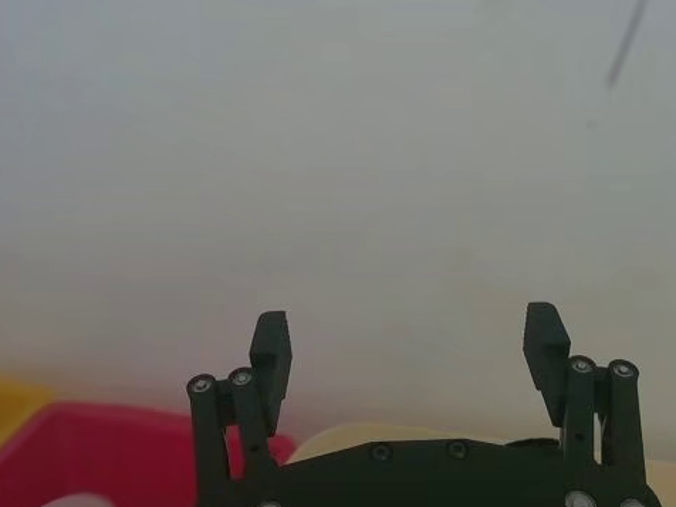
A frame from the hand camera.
**Question:** How far from the camera would you say the spot at <262, 301> is? Answer in centimetres. Just the number.
**Answer:** 39.5

**Question:** Tell me how far into the scene the spot at <352, 2> sits, measured from the camera. Answer in centimetres. Just the number.
**Answer:** 29.2

**Question:** Let me check the distance from the spot at <628, 13> to the spot at <492, 452>. Answer in centimetres. Just the number.
**Answer:** 25.6

**Question:** what is distance of the spot at <628, 13> to the camera
Answer in centimetres. Just the number.
**Answer:** 26.9

**Question:** For this image, is the camera closer to the spot at <585, 337> or not, when compared with the spot at <352, 391>? (Y/N)
**Answer:** Y

